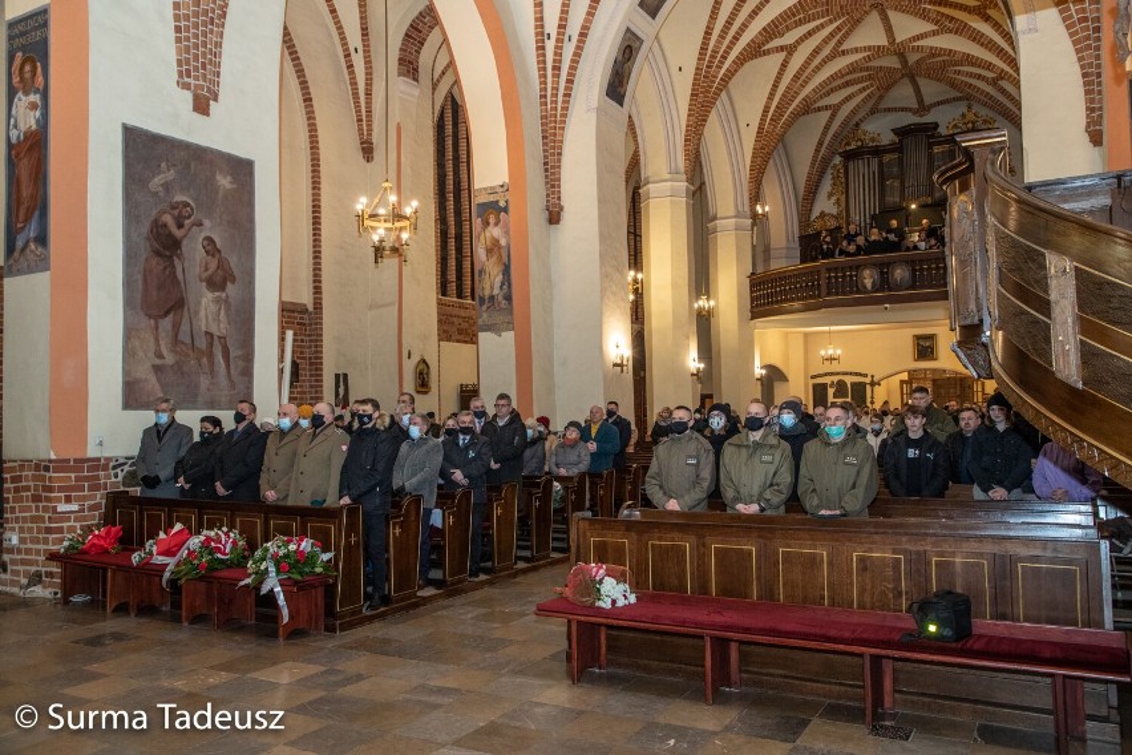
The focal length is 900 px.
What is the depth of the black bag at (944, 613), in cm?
439.1
